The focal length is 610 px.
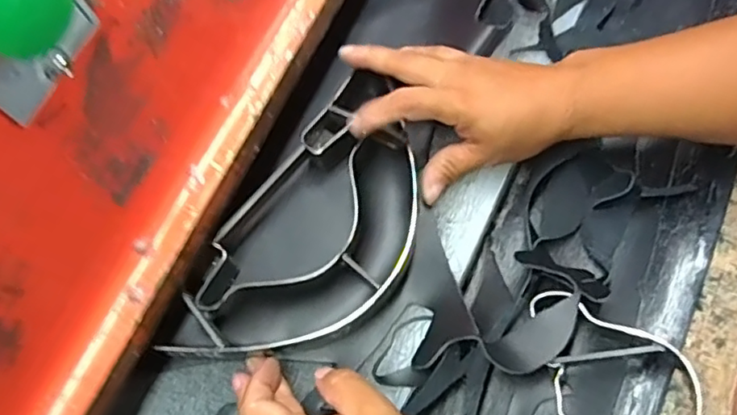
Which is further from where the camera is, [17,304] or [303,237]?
[303,237]

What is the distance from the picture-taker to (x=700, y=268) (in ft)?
1.339

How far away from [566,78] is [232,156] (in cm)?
22.3

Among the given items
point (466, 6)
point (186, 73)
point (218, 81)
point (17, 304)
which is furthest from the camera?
point (466, 6)

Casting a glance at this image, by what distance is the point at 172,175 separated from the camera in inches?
14.95

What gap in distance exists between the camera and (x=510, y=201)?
469 millimetres

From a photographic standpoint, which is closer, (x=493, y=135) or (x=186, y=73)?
(x=186, y=73)

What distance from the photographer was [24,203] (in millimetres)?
289

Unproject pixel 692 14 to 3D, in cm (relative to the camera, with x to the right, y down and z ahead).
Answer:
(27.3, -16.2, 51.3)

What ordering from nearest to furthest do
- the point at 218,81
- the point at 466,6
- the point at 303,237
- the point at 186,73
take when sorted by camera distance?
the point at 186,73 < the point at 218,81 < the point at 303,237 < the point at 466,6

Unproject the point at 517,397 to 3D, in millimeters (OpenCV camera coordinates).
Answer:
(101, 129, 414)

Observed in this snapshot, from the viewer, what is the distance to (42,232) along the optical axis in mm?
306

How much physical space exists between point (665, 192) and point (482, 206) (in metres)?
0.132

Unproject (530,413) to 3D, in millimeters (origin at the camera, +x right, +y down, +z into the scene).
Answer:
(109, 139, 410)

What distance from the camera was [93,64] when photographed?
0.292 metres

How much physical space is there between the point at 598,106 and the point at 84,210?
1.025 feet

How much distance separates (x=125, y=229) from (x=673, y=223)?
0.368m

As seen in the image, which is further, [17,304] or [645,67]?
[645,67]

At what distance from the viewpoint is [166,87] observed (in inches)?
13.54

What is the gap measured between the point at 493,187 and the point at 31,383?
31.4cm

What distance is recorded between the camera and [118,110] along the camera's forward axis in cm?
31.9

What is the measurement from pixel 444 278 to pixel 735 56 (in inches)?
8.58

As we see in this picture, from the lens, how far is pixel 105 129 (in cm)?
31.5
